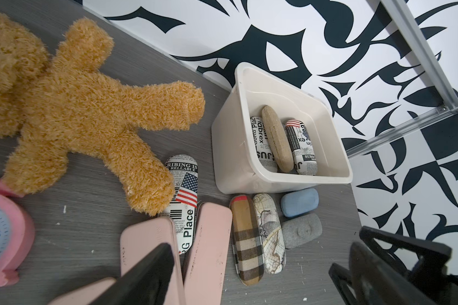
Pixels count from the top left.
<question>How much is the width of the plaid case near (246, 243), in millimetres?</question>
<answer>58 millimetres</answer>
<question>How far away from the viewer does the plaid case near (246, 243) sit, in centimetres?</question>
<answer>35.8 centimetres</answer>
